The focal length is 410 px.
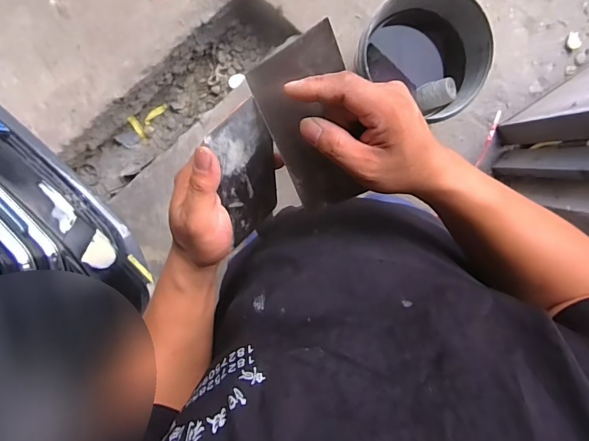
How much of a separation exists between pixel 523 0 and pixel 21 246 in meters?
1.61

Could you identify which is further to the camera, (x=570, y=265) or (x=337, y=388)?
(x=570, y=265)

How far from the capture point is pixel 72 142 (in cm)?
135.3

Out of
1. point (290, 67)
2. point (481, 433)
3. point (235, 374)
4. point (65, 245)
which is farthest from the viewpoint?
point (65, 245)

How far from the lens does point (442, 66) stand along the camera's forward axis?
1.21 meters

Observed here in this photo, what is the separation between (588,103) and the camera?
985 mm

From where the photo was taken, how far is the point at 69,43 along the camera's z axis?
1290mm

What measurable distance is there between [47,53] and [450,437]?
1544 millimetres

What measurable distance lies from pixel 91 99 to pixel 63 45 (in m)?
0.18

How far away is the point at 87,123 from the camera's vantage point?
1.35m

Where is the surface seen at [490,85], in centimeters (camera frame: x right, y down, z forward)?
(66.1, -45.5, 136.2)

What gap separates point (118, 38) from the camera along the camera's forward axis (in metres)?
1.29

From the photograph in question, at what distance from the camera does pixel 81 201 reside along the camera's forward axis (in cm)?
99.3

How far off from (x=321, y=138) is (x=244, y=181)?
8.4cm

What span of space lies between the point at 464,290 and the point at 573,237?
13.8 cm

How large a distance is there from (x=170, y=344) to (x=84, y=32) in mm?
1297

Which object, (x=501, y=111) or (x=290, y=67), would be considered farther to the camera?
(x=501, y=111)

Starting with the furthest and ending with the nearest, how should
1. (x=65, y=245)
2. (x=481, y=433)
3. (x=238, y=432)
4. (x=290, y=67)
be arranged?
(x=65, y=245) → (x=290, y=67) → (x=238, y=432) → (x=481, y=433)

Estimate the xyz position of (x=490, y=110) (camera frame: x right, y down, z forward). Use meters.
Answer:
(0.659, -0.370, 1.354)

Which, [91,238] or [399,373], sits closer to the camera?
[399,373]

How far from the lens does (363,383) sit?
237 millimetres

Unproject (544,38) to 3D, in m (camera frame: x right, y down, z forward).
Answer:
(0.862, -0.630, 1.391)

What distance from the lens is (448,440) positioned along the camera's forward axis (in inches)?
7.98
